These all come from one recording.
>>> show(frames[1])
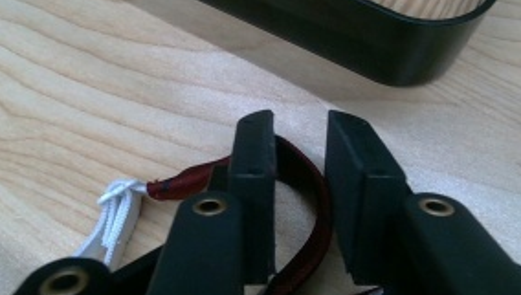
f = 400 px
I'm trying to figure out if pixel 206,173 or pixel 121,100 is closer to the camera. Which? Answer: Pixel 206,173.
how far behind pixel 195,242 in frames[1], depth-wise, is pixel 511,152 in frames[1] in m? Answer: 0.048 metres.
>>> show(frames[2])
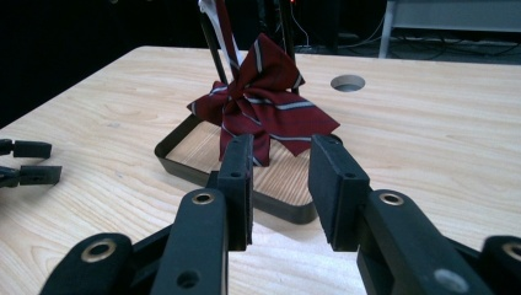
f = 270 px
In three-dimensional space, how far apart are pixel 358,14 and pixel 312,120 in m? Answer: 1.760 metres.
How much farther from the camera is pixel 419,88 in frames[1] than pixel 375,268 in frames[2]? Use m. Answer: 0.053 metres.
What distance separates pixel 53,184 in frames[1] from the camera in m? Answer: 0.118 metres.
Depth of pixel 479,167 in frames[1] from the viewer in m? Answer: 0.109 metres.
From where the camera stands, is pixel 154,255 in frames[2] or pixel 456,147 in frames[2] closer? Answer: Pixel 154,255 in frames[2].
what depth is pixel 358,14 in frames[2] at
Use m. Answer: 1.695 metres.
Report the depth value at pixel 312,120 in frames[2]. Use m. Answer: 0.252 metres.
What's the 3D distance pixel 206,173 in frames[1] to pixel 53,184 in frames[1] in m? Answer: 0.052 metres.
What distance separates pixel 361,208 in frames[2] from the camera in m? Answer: 0.074 metres.
